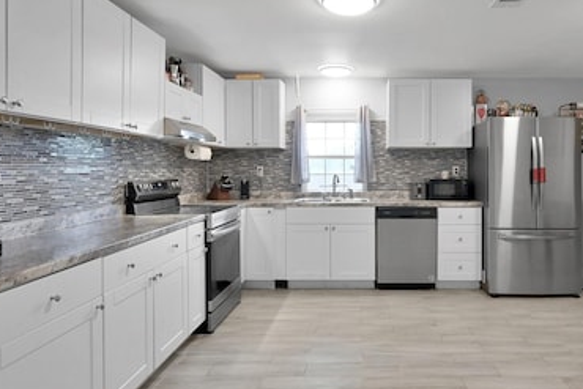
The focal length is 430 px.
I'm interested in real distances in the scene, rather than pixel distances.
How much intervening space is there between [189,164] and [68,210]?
209cm

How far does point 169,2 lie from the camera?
2992 millimetres

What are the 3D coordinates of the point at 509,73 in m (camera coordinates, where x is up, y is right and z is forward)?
(1.42, 2.56, 4.66)

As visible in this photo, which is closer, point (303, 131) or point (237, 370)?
point (237, 370)

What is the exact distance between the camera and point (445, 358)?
9.32 ft

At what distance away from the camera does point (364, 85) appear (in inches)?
202

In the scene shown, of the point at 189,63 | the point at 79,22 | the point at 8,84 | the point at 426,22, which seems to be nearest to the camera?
the point at 8,84

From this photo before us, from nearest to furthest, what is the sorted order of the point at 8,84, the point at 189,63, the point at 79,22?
1. the point at 8,84
2. the point at 79,22
3. the point at 189,63

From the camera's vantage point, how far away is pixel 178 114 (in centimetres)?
385

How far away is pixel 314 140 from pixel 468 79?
1986mm

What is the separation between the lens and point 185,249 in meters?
3.16

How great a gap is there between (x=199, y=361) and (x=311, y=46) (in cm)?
269

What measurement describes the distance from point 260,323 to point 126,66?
219cm

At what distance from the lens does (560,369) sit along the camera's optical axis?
101 inches

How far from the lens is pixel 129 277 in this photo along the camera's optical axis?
2.39m

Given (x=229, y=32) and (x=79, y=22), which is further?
(x=229, y=32)

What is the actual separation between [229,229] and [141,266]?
4.82ft

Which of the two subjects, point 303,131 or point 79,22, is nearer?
point 79,22

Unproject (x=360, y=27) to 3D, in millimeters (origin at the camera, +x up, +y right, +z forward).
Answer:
(1337, 557, 3319)

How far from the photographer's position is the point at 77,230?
2.81m

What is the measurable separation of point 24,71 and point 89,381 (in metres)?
1.40

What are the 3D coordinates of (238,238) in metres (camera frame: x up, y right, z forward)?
(-0.41, -0.47, 4.29)

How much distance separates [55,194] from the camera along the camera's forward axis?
2895 millimetres
